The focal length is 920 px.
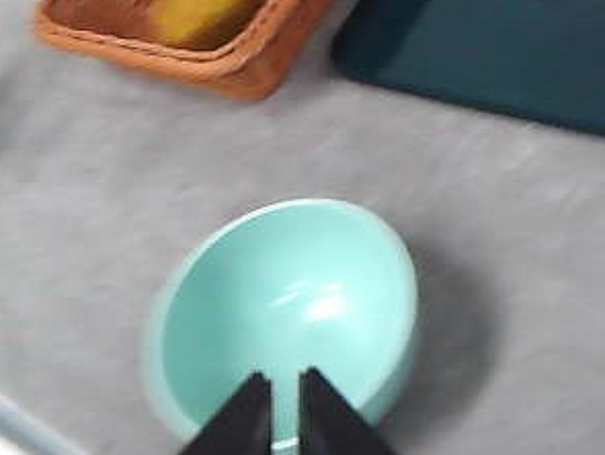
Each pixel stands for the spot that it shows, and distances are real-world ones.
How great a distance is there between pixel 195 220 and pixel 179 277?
10.1 cm

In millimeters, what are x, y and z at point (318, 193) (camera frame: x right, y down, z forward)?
(9, -18, 502)

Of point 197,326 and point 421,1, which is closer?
point 197,326

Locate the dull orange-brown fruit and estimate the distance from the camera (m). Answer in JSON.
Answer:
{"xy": [206, 5], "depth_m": 0.549}

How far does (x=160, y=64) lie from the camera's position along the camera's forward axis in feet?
1.706

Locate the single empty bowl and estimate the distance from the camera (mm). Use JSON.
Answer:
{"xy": [286, 316], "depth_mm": 450}

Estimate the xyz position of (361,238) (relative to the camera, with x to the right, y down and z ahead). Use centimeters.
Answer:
(2.7, 0.5, 42.6)

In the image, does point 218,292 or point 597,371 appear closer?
point 597,371

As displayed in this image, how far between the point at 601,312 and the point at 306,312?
13.5 centimetres

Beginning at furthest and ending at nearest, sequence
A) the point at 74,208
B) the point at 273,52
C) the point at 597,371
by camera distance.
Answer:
1. the point at 74,208
2. the point at 273,52
3. the point at 597,371

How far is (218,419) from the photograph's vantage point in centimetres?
10.8

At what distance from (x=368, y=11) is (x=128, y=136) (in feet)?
0.560

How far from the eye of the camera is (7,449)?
0.484 metres

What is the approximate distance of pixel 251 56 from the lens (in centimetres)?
49.8

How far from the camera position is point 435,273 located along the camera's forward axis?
0.447 meters

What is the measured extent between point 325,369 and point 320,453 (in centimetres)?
33.8

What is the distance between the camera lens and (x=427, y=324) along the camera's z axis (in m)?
0.434

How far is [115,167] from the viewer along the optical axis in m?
0.575

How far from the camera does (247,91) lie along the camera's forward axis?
0.544 metres
